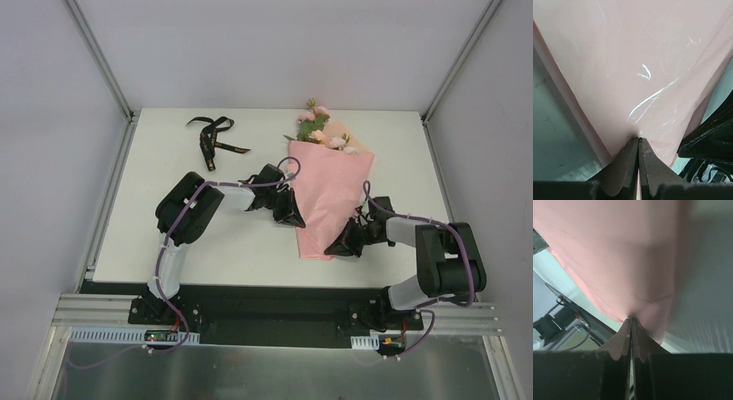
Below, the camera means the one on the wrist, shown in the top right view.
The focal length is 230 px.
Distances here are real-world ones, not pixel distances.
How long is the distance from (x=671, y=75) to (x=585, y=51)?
0.096 m

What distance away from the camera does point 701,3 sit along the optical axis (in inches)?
6.78

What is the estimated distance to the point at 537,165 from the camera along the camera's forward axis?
10.3 cm

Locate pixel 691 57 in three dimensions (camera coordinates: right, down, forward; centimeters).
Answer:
(5.1, -3.7, 19.9)

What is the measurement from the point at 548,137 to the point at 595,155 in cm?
4.4

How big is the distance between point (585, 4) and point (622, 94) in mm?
59

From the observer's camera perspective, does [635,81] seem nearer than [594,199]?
No

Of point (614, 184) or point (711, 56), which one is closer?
point (614, 184)

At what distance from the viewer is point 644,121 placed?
0.546ft

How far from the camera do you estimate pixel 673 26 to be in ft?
0.513

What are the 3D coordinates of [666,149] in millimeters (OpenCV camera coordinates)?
(33, 50, 219)

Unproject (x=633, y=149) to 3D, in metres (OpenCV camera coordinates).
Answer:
(0.000, 0.026, 0.117)

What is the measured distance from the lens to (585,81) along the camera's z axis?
0.352 ft

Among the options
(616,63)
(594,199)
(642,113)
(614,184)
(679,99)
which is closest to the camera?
(594,199)

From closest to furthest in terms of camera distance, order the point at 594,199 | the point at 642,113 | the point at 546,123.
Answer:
the point at 594,199 < the point at 546,123 < the point at 642,113

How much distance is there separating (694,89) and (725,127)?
0.053 meters

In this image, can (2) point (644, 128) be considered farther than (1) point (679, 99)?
No

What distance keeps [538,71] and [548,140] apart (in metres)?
0.034

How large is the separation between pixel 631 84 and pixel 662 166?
0.211 ft

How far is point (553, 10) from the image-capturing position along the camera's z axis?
3.15 inches

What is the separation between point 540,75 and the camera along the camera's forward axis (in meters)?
0.086

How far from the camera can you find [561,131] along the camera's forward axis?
0.106 meters

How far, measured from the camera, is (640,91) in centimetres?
15.2
